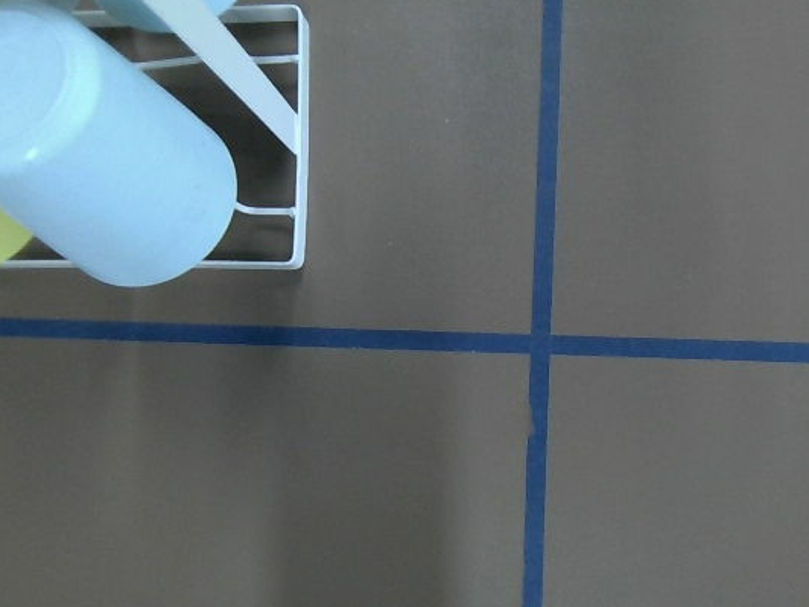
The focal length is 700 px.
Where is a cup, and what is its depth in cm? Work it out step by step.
Position in the image: (108, 168)
Edges: (27, 227), (145, 75)
Size in the image = sqrt((145 - 27)^2 + (227 - 75)^2) = 192 px
Real size ≈ 6.2 cm
Distance from the camera = focal length * real size / size in the image = 700 * 6.2 / 192 = 22.6 cm
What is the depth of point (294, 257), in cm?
34.7
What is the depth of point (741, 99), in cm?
35.2
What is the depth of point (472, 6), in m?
0.361
